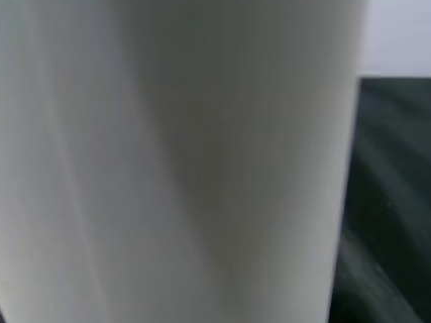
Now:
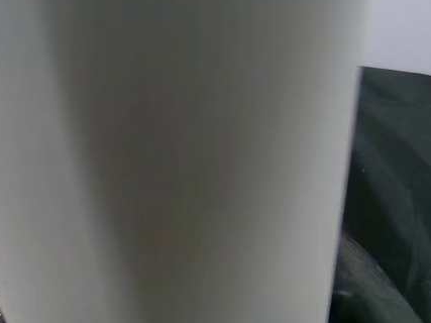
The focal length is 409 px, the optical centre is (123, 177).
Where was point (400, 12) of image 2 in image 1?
[414, 31]
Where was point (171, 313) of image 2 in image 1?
out of view
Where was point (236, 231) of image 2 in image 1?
out of view
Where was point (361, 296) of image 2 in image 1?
on the gripper
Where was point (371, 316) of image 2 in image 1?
on the gripper
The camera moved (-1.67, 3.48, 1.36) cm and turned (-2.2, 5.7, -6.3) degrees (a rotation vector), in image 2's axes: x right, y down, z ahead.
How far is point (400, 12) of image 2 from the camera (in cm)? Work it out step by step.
Same point in image 1: (414, 31)
Lens distortion: small
Corrected for the turn = (414, 31) rotated by (2.2, -5.7, 6.3) degrees = (374, 52)
Shift in y = 52 - 12 = 40 px
Pixels from centre = 52 - 177 = -125 px
Depth = (focal length * move down - pixels from centre * move ahead) / shift = (409 * 3.48 - (-125) * 1.36) / 40 = (1423.32 - (-170)) / 40 = 1593.32 / 40 = 39.8 cm
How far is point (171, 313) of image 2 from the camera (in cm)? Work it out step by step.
Same point in image 1: out of view, so can't triangulate
Depth ~ 5.6 cm
